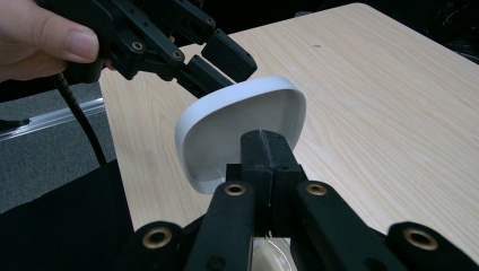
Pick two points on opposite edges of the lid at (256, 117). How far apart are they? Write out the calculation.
Real span ≈ 6.2 cm
Opposite edges: (180, 160), (302, 93)
Apparent span = √((302 − 180)² + (160 − 93)²) = 139 px
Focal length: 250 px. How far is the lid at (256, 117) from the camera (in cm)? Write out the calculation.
Distance = focal length × real span ÷ apparent span = 250 × 6.2 ÷ 139 = 11.2 cm
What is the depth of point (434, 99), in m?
0.37
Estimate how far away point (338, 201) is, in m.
0.07
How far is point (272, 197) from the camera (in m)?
0.08
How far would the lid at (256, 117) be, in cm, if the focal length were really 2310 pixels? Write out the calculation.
Distance = focal length × real span ÷ apparent span = 2310 × 6.2 ÷ 139 = 103.0 cm
